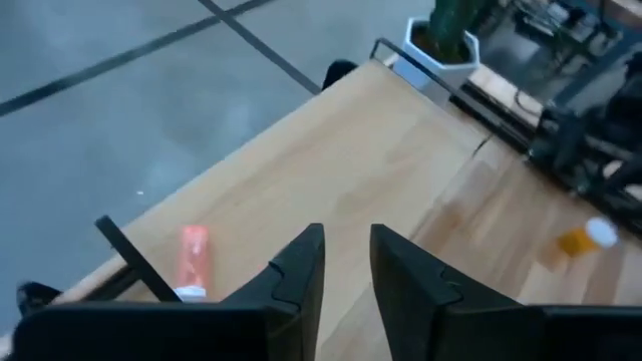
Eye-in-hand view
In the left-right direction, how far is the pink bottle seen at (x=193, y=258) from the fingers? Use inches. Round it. left: 5 inches
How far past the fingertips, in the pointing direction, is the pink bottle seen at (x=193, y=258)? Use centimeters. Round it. 15 centimeters
